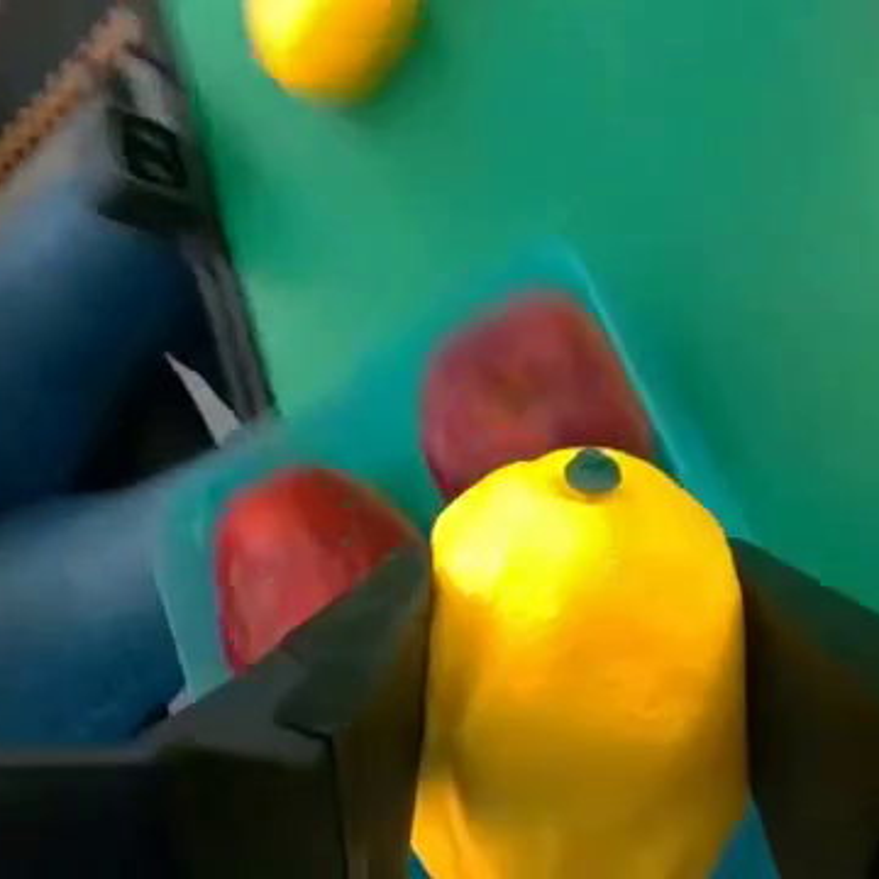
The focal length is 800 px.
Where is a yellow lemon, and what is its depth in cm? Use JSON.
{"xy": [325, 40], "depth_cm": 30.2}
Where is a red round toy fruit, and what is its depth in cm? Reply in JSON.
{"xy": [308, 533], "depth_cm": 24.7}
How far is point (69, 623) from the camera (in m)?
0.591
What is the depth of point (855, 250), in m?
0.234
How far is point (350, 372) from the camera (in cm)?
32.2
